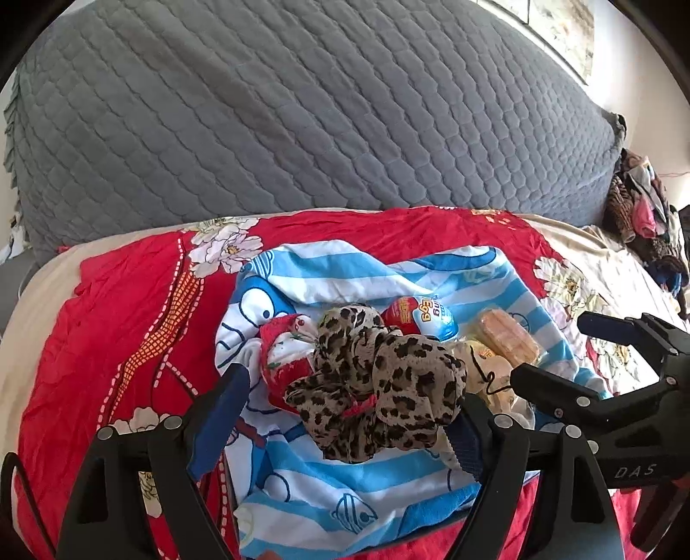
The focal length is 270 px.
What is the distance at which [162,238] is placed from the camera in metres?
0.299

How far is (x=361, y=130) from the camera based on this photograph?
391mm

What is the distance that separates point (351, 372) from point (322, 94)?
0.422 metres

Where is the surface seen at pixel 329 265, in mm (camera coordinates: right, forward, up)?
(-10, 226, 25)

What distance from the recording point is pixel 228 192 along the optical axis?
1.283 ft

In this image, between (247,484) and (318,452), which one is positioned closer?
(247,484)

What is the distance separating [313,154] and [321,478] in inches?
17.11

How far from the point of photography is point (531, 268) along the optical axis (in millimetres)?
333

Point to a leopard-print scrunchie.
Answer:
[379,387]

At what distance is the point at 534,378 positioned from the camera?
0.329ft

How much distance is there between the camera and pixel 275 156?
1.248ft

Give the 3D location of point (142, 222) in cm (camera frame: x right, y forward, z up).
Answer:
(-34.7, 35.9, 12.7)

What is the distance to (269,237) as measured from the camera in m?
0.340

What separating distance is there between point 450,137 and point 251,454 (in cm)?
58.2

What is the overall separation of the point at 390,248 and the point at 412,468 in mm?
257

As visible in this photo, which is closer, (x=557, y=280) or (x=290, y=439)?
(x=290, y=439)

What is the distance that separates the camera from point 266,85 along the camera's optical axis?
0.992 ft

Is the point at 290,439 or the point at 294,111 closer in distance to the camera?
the point at 290,439
